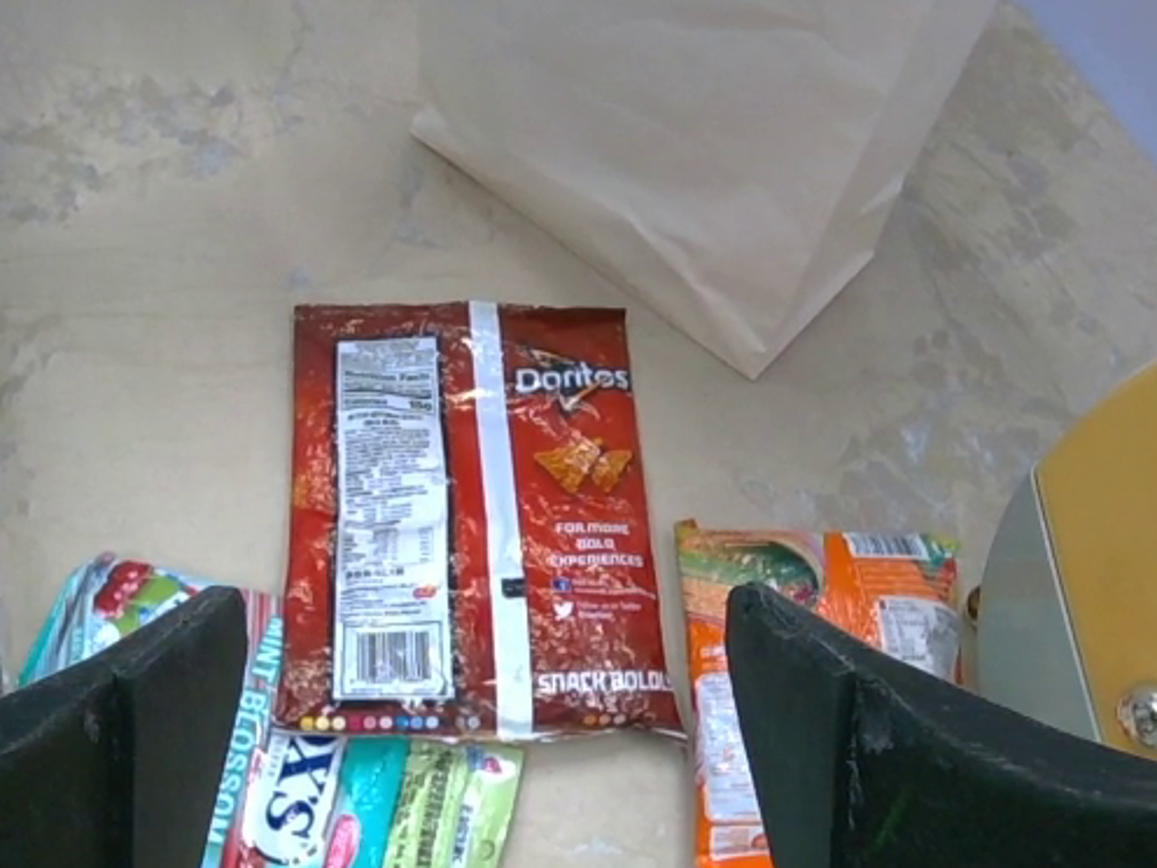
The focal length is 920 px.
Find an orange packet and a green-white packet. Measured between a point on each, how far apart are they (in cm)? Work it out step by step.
Orange packet: pixel (887, 586), depth ≈ 40.2 cm
Green-white packet: pixel (458, 796), depth ≈ 38.6 cm
Offset across the image ≈ 20.8 cm
Depth offset = 40.2 − 38.6 = 1.6 cm
Total distance = √(offset across the image² + depth offset²) = √(20.8² + 1.6²) = 20.9 cm
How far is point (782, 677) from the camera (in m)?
0.12
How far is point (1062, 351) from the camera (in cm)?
50.0
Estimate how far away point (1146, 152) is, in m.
0.57
